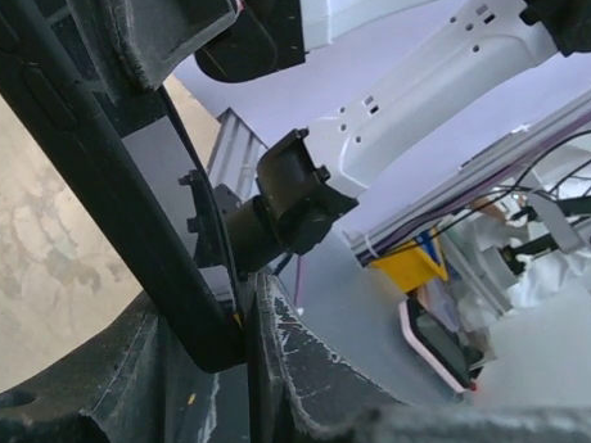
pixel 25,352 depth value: 32.0 centimeters
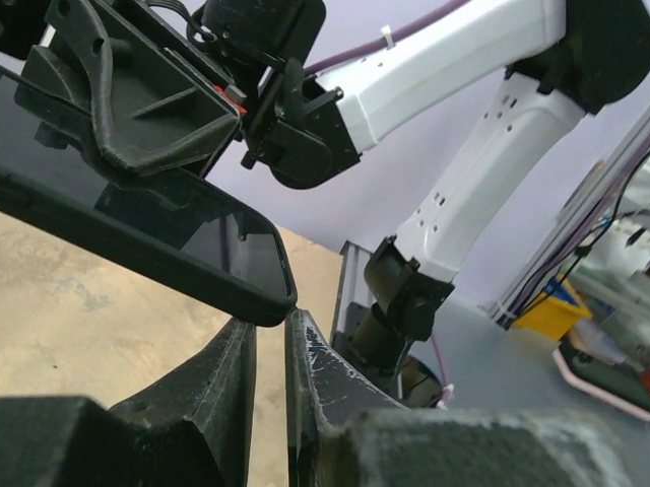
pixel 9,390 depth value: 30.6 centimeters
